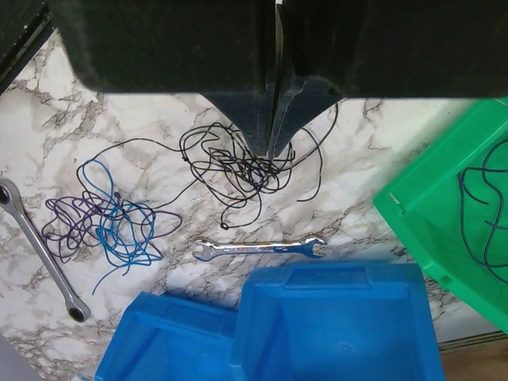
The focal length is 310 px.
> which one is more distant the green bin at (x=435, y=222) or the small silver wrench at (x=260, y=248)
It's the small silver wrench.
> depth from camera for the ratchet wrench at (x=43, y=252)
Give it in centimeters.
The depth is 42.8 cm.
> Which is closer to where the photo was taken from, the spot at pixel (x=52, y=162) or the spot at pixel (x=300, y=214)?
The spot at pixel (x=300, y=214) is the nearer one.
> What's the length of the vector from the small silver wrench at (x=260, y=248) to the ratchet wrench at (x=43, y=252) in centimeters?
31.7 cm or so.
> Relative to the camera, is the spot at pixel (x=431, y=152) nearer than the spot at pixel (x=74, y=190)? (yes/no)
yes
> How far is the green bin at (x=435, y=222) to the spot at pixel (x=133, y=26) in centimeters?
My estimate is 29.3 cm.
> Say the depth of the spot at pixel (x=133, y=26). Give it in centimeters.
That's 3.0 cm.
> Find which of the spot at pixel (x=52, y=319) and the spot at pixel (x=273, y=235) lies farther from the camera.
The spot at pixel (x=52, y=319), it's more distant.
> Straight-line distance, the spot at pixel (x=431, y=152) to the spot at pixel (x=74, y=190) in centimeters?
Somewhere around 37.9 cm.
